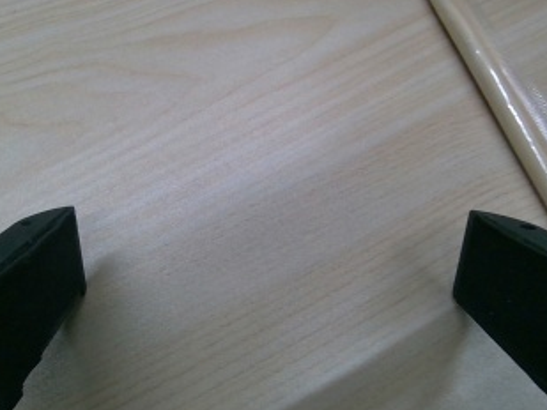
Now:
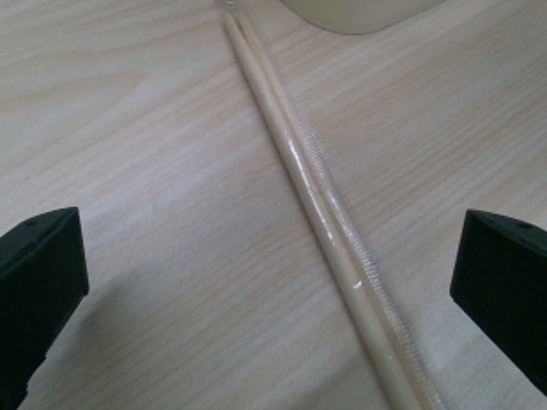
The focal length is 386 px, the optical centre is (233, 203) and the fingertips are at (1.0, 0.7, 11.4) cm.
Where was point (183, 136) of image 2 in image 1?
[383, 81]
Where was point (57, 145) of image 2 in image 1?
[260, 80]
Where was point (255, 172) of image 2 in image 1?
[462, 121]
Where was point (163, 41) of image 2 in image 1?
out of view
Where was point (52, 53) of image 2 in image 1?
out of view
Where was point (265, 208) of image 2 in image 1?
[475, 157]
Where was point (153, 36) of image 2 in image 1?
out of view
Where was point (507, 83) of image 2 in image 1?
out of view
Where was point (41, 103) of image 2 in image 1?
[240, 40]
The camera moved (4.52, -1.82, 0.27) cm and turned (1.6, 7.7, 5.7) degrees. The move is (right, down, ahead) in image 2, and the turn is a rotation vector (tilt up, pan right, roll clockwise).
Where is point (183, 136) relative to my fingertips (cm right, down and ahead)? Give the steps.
Match in image 1: (383, 81)
Lens distortion: small
Without the rotation = (383, 81) rotated by (-1.6, -7.7, -5.7) degrees = (314, 86)
Shift in x = 314 - 183 = 131 px
Pixels from centre = 314 - 233 = 81 px
Depth = (focal length * move right - pixels from centre * move ahead) / shift = (386 * 4.52 - 81 * 0.27) / 131 = (1744.72 - 21.87) / 131 = 1722.85 / 131 = 13.2 cm
Right of the camera = (x - centre x) * depth / focal length = (183 - 233) * 13.2 / 386 = -1.7 cm
Down from the camera = (y - centre y) * depth / focal length = (136 - 203) * 13.2 / 386 = -2.3 cm
From the fingertips = (right, down, depth) - fingertips = (-1.7, -2.3, 13.2) - (1.0, 0.7, 11.4) = (-2.7, -3.0, 1.8) cm
Is that point where the fingertips would close? no
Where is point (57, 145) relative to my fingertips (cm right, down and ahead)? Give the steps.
Match in image 1: (260, 80)
Lens distortion: small
Without the rotation = (260, 80) rotated by (-1.6, -7.7, -5.7) degrees = (196, 92)
Shift in x = 196 - 57 = 139 px
Pixels from centre = 196 - 233 = -37 px
Depth = (focal length * move right - pixels from centre * move ahead) / shift = (386 * 4.52 - (-37) * 0.27) / 139 = (1744.72 - (-9.99)) / 139 = 1754.71 / 139 = 12.6 cm
Right of the camera = (x - centre x) * depth / focal length = (57 - 233) * 12.6 / 386 = -5.7 cm
Down from the camera = (y - centre y) * depth / focal length = (145 - 203) * 12.6 / 386 = -1.9 cm
From the fingertips = (right, down, depth) - fingertips = (-5.7, -1.9, 12.6) - (1.0, 0.7, 11.4) = (-6.7, -2.6, 1.2) cm
Is that point where the fingertips would close? no
